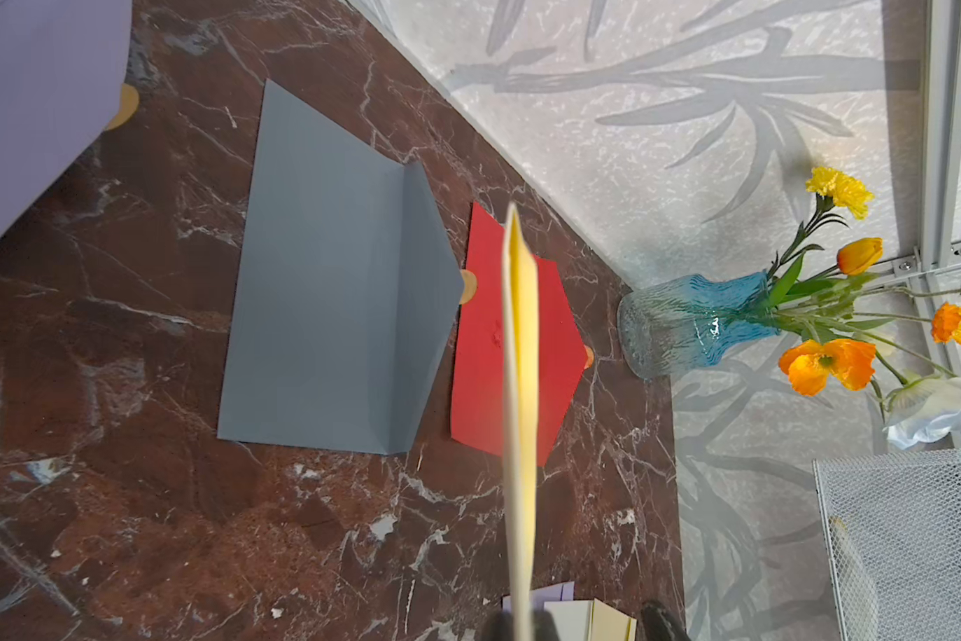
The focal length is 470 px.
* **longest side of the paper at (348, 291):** 21.9cm.
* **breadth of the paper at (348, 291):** 13.8cm.
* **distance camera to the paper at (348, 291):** 33.1cm.
